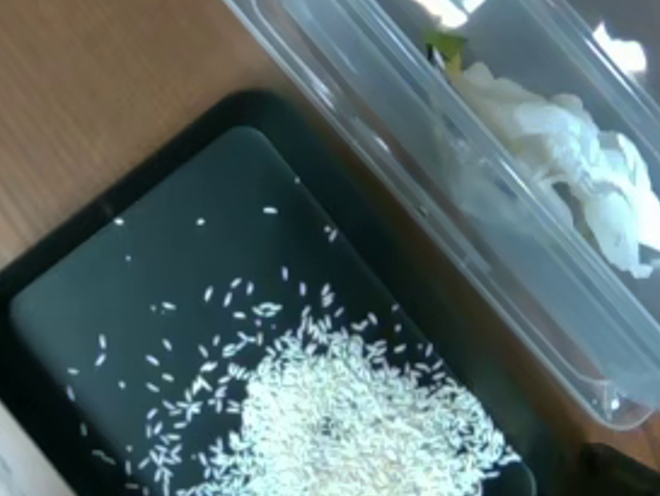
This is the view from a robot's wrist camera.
The estimated depth of the spot at x=163, y=78 from the camera is 39.2 cm.
For the spot at x=520, y=134 versus the spot at x=637, y=485, the deeper object is the spot at x=520, y=134.
In this image, the depth of the spot at x=269, y=165 is roughly 40.3 cm.
The spot at x=523, y=383 appears at a camera distance of 43.2 cm.
